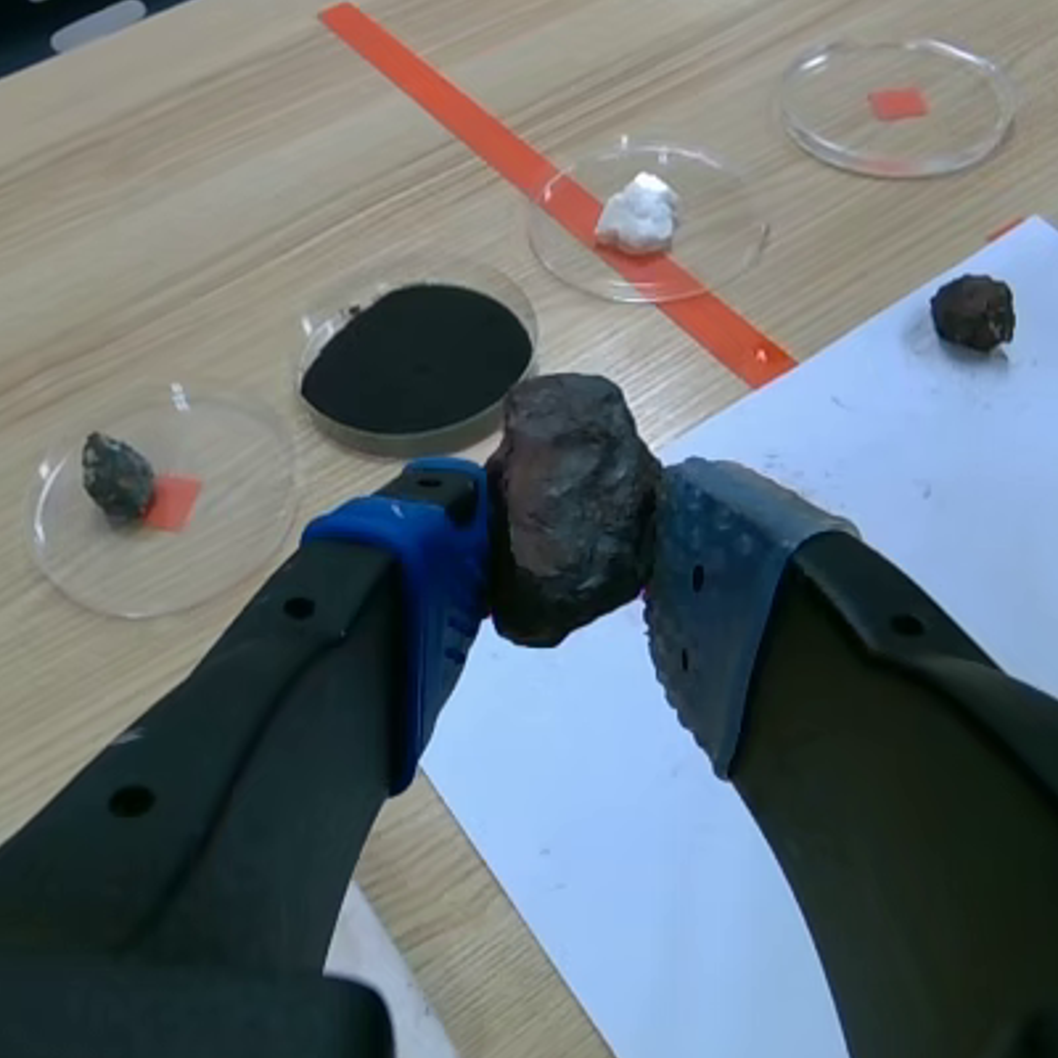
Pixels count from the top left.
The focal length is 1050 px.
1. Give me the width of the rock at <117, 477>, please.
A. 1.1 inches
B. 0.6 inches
A
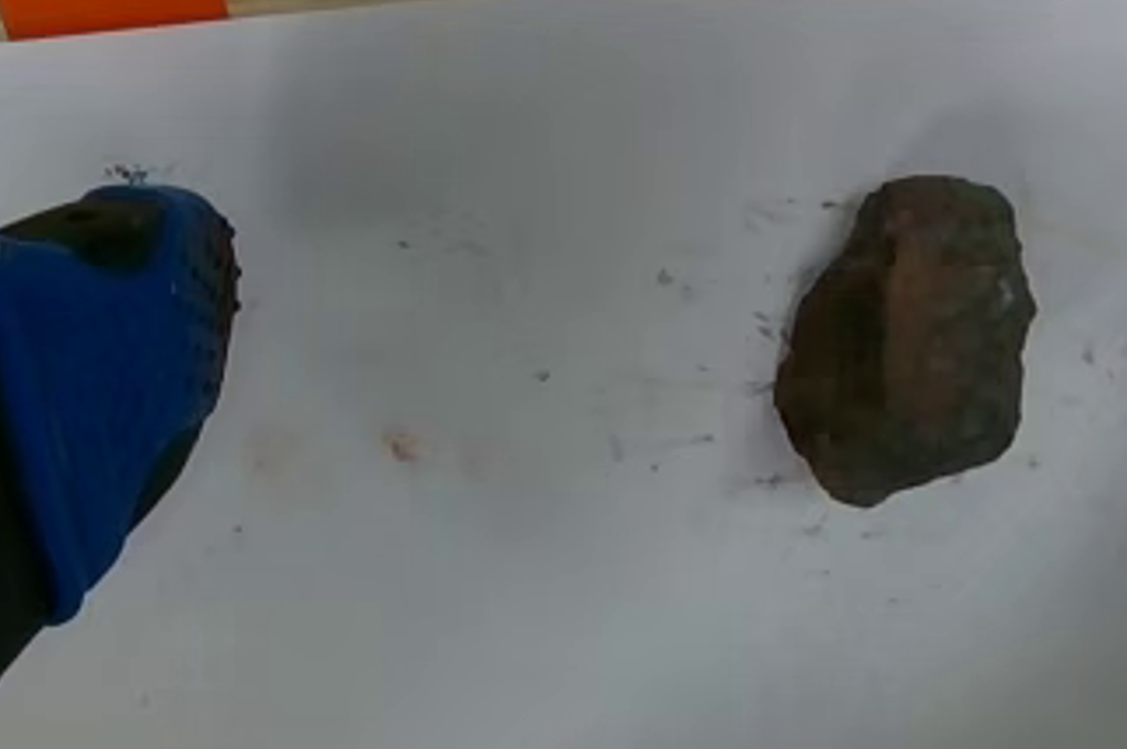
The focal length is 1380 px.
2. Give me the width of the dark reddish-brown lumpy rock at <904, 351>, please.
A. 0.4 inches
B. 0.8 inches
B
